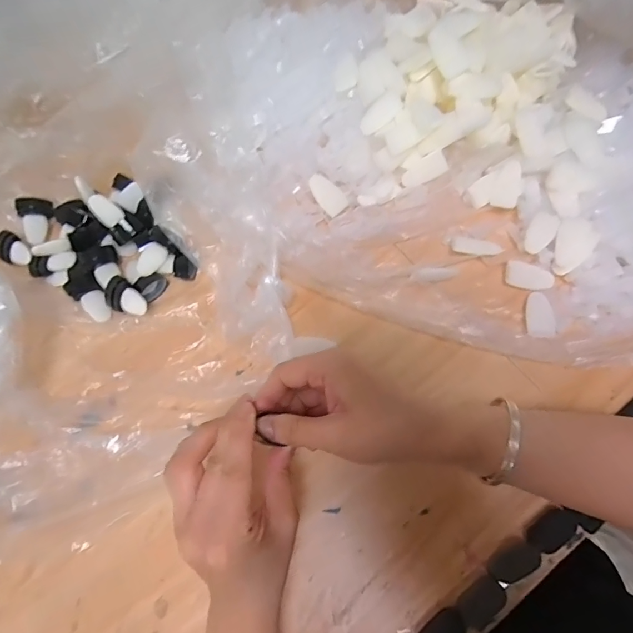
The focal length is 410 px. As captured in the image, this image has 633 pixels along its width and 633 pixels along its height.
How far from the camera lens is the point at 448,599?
0.994 ft

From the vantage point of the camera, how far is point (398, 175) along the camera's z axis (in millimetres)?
415

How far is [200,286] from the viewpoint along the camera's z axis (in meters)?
0.419

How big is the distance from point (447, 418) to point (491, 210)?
253 mm

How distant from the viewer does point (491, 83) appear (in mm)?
380

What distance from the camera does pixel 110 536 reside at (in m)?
0.335

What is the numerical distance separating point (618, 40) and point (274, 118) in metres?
0.373

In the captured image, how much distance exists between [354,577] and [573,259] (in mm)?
340

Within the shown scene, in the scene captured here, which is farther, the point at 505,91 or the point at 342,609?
the point at 505,91

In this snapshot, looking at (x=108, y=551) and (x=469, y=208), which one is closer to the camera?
(x=108, y=551)

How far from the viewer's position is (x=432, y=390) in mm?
375

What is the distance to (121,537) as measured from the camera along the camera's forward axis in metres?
0.335

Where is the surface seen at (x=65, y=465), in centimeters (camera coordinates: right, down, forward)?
(-20.9, 12.5, 34.6)

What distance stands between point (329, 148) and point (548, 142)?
21.1 centimetres

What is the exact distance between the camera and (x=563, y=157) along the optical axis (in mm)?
391

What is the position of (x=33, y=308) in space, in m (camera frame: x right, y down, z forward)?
(-0.280, -0.008, 0.416)

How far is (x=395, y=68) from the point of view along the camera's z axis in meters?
0.416

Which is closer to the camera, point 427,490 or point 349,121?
point 427,490

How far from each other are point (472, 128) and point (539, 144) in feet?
0.222

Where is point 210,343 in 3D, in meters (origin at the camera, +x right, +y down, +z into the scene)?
(-0.100, 0.026, 0.391)
